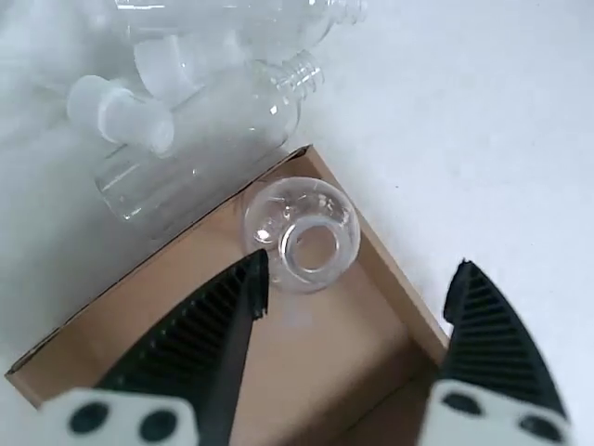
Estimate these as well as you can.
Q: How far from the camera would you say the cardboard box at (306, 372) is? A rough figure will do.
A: 24 cm.
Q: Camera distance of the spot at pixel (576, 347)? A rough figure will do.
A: 26 cm.
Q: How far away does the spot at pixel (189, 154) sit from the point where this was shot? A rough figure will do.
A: 22 cm.
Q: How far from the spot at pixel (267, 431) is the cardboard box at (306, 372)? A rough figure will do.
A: 4 cm.
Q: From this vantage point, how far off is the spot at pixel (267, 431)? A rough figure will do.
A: 23 cm.
